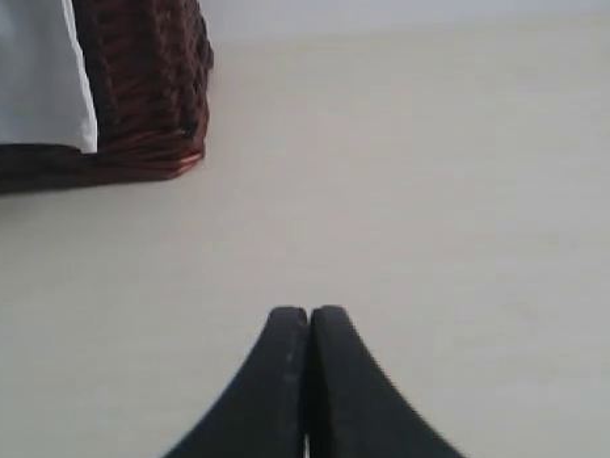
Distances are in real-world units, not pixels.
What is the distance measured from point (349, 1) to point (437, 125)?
0.673 feet

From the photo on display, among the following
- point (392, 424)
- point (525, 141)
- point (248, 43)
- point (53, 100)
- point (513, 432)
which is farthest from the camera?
point (248, 43)

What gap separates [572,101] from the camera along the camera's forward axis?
50.7 centimetres

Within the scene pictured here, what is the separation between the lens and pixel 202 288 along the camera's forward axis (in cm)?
37.4

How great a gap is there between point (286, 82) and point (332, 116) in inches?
2.98

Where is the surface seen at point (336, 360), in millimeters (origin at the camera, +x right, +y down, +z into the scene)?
(5, 19, 96)

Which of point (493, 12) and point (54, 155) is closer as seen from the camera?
point (54, 155)

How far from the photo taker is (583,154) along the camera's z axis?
45.2cm

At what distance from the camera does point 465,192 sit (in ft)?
1.405

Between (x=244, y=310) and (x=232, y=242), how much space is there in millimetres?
59

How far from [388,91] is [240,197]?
0.596ft

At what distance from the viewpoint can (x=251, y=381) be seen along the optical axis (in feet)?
0.297

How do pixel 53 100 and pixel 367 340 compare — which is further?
pixel 53 100

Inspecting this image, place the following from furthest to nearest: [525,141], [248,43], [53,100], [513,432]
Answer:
[248,43]
[525,141]
[53,100]
[513,432]

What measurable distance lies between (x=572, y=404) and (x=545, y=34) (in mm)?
414

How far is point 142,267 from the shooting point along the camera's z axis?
1.282ft

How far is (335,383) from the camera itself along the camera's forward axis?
0.296 feet

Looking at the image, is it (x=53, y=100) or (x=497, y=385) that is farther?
(x=53, y=100)

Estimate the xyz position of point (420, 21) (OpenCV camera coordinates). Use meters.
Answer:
(0.117, -0.210, 0.643)

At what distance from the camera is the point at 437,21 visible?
0.643 meters

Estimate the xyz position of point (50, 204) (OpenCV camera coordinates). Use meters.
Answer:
(-0.175, -0.017, 0.447)

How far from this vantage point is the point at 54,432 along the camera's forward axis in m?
0.310

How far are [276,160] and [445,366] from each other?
208mm
